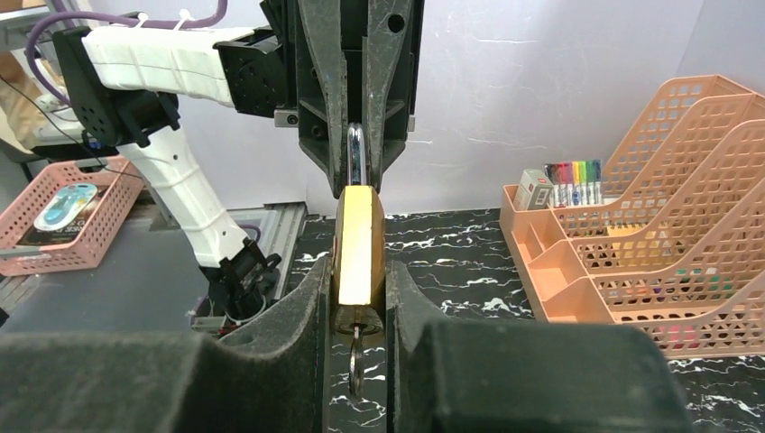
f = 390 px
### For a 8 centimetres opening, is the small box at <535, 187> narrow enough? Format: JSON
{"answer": true}

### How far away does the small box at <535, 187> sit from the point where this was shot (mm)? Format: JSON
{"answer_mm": 668}

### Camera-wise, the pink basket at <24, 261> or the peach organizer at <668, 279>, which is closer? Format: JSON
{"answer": "peach organizer"}

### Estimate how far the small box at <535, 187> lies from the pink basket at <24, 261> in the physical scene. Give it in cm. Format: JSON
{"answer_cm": 97}

